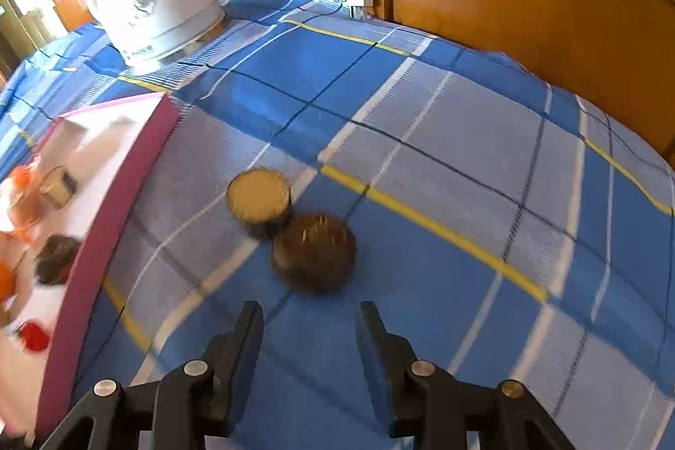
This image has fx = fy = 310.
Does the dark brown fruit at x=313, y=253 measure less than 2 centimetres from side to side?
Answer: no
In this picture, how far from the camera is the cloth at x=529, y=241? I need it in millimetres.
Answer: approximately 154 millimetres
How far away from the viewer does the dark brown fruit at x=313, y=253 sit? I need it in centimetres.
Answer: approximately 15 centimetres
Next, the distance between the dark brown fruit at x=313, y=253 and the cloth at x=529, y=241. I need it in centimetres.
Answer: approximately 13 centimetres
